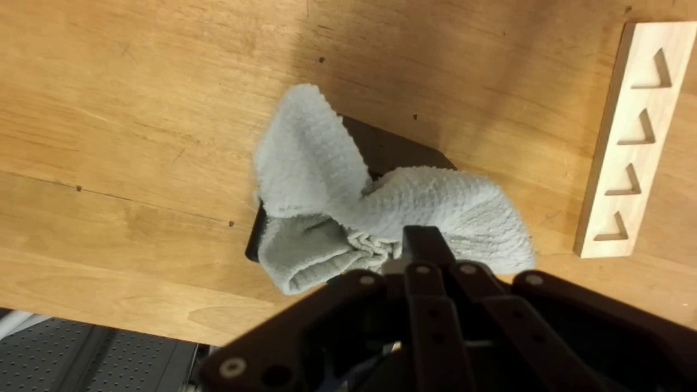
(1) From the viewpoint of this shot, is the spot at x=214, y=248 under 18 cm away?
Solution: No
(2) Between the spot at x=599, y=51 and the spot at x=205, y=277, which is at greater depth?
Solution: spot at x=205, y=277
(3) The spot at x=639, y=249 farther than the spot at x=347, y=44 by? In centimeters, please.
Solution: 9.4
